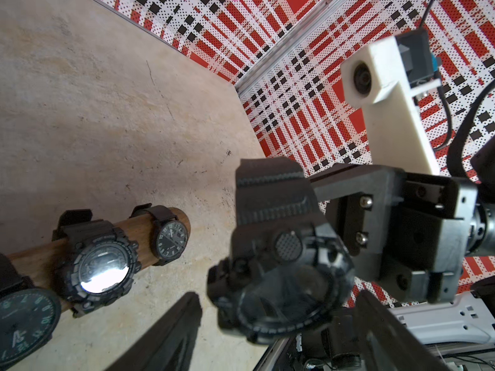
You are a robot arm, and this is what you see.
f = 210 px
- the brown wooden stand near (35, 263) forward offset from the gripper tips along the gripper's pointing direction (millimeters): 41
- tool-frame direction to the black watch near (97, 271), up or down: down
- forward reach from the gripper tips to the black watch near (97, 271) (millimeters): 50
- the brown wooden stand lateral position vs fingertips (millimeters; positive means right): -164
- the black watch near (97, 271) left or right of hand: left
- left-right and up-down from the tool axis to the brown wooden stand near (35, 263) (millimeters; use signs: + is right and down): [-164, 21]
